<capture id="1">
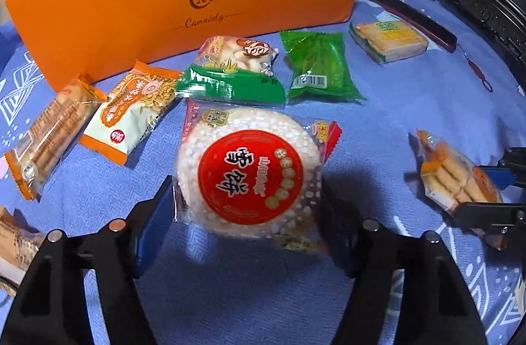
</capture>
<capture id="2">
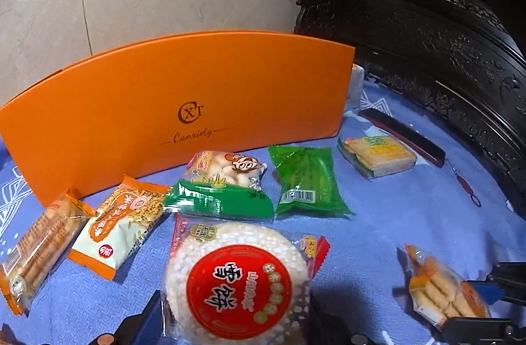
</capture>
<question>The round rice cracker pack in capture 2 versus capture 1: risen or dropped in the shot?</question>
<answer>dropped</answer>
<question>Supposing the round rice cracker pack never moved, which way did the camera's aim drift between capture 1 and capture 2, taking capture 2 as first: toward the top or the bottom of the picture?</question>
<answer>the bottom</answer>
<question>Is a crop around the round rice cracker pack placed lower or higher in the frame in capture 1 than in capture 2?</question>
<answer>higher</answer>
